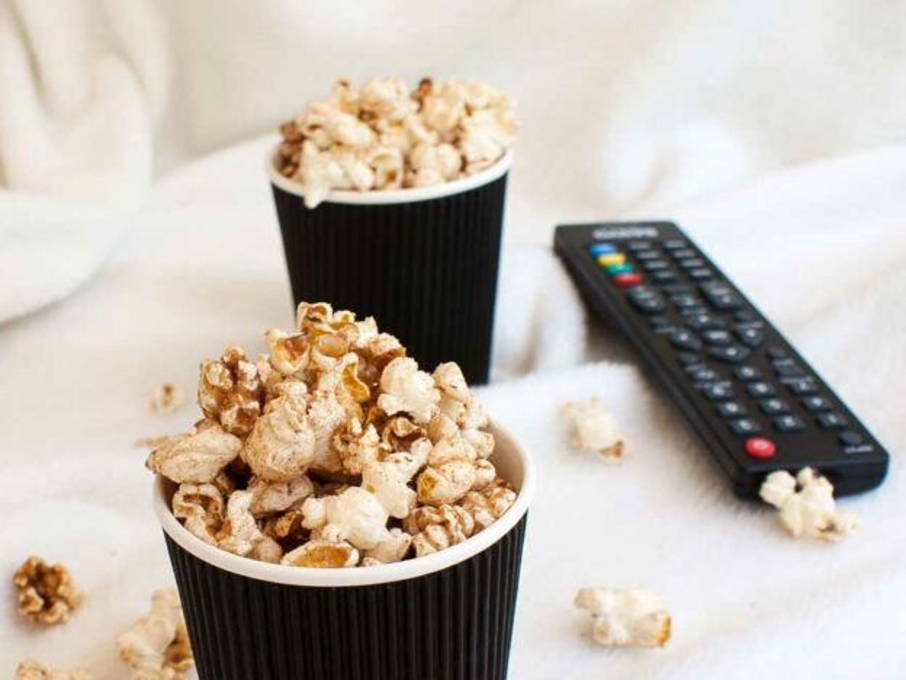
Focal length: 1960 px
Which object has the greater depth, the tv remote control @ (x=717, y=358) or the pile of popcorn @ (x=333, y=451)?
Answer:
The tv remote control is further away.
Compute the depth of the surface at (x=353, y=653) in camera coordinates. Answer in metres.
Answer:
Maybe 0.396 m.
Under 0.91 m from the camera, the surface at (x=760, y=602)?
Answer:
yes
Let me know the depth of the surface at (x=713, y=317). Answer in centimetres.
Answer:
Its depth is about 64.8 cm.
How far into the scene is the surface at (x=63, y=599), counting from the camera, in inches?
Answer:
I'd estimate 20.9 in.
